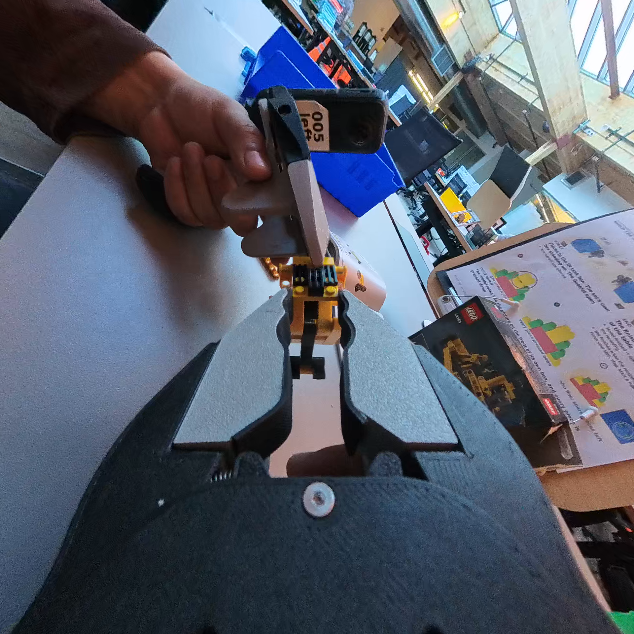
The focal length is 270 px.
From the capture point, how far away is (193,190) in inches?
7.50

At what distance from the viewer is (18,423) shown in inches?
4.34

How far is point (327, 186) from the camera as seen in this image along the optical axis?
488mm

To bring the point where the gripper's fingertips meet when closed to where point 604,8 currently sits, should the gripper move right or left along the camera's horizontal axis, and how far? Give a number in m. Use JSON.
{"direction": "right", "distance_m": 4.071}

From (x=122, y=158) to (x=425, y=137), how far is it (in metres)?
1.756

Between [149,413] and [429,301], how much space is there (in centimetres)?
60.5

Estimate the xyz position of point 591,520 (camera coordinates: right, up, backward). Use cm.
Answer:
(152.7, -113.1, -147.7)

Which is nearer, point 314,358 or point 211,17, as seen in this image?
point 314,358

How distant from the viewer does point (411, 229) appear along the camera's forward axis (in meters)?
0.845

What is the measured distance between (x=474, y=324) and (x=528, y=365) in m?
0.064

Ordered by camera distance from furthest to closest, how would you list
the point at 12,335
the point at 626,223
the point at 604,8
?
the point at 604,8 → the point at 626,223 → the point at 12,335

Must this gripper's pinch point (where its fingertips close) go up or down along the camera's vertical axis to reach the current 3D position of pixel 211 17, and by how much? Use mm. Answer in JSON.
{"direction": "up", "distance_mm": 618}

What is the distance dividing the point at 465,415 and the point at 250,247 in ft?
0.564

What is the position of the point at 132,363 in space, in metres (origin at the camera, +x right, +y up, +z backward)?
(-0.103, -0.026, -0.149)

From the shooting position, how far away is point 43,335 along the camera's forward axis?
0.425 ft

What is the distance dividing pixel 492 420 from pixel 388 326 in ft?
0.151

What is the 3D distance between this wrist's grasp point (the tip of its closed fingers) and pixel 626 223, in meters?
0.496

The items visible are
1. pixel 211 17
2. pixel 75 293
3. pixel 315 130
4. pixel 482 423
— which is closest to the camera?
pixel 482 423

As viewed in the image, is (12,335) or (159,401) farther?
(12,335)

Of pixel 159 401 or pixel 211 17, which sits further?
pixel 211 17

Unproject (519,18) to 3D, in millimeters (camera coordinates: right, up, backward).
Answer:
(2913, 4286, -3825)

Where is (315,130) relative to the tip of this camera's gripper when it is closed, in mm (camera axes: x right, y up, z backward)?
(-1, 149, -79)

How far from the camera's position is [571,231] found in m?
0.386

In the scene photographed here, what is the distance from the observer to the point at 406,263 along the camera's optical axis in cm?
61.4

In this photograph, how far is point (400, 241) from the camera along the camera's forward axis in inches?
26.63

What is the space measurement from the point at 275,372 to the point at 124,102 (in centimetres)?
24.1

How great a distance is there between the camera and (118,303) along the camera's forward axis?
0.522 ft
